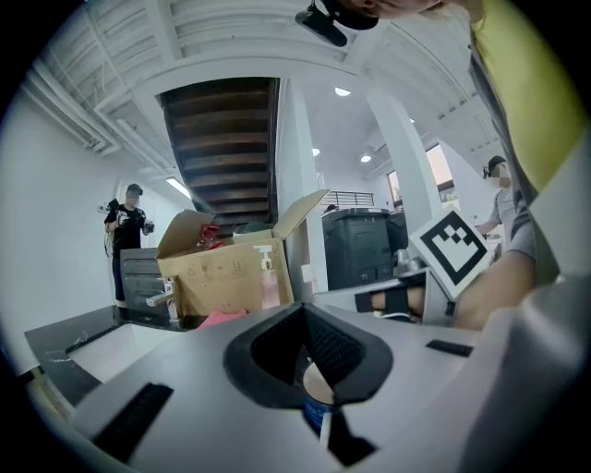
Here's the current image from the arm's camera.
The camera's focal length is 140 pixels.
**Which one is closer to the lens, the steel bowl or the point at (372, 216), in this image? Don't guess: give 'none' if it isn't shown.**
none

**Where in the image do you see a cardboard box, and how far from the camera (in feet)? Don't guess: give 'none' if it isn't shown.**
(232, 268), 1.5 feet

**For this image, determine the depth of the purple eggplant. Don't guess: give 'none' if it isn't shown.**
none

